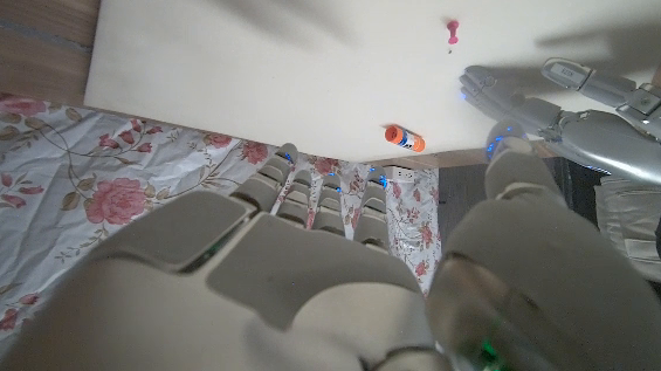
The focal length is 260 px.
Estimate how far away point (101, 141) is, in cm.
46.8
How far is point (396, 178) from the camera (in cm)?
95.9
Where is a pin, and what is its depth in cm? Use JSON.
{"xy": [453, 32], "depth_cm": 20.5}
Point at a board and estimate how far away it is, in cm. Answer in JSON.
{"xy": [326, 32], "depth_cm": 21.3}
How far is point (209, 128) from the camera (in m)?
0.475
